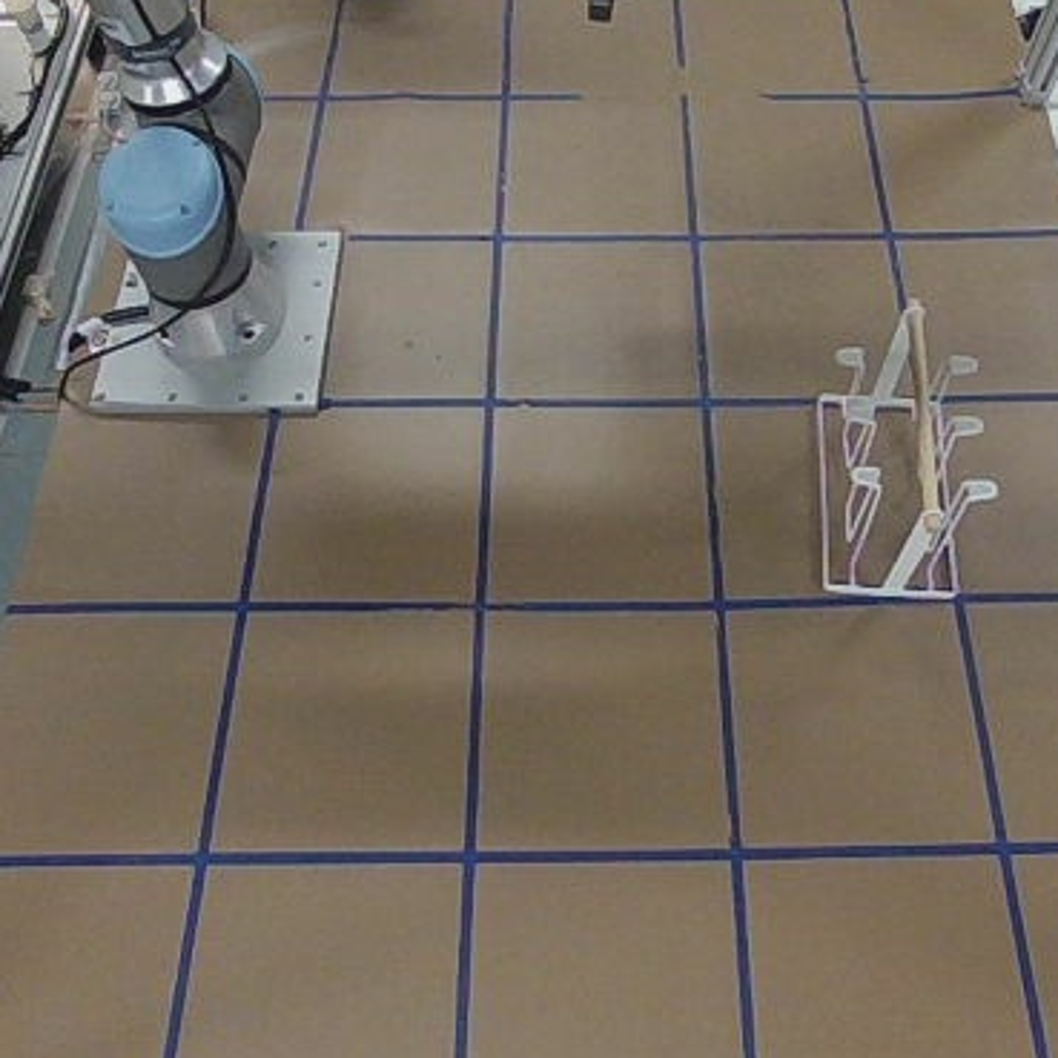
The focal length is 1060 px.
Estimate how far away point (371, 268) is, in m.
1.275
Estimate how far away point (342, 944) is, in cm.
90.9
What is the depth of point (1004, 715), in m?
1.001
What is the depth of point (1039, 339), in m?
1.217
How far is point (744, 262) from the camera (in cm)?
127.1
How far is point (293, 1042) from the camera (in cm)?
87.4
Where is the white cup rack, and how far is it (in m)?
(887, 485), 1.118 m
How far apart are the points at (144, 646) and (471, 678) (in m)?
0.326
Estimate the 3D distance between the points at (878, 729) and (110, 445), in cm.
85.4
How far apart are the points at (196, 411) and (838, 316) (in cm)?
73.7
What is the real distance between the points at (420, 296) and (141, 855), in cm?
66.0
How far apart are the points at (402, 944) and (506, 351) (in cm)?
62.4
